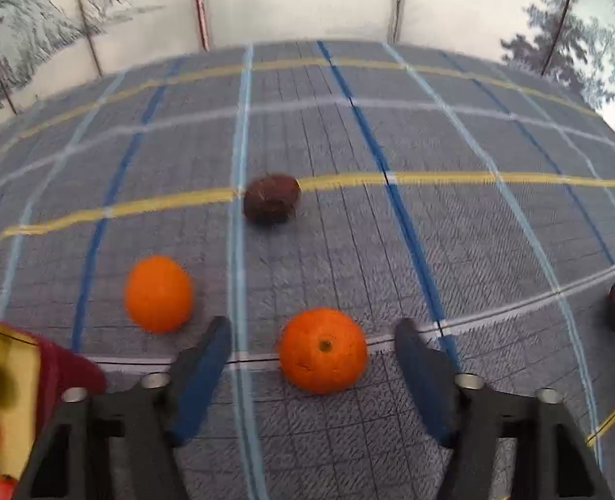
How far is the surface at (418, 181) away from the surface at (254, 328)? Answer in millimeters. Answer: 149mm
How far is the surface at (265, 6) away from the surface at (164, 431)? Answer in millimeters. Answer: 790mm
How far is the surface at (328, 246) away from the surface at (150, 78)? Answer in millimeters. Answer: 355mm
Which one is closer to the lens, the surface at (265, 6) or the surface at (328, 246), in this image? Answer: The surface at (328, 246)
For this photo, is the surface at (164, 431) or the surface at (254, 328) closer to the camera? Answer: The surface at (164, 431)
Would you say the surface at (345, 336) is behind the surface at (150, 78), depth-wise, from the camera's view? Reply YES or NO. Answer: NO
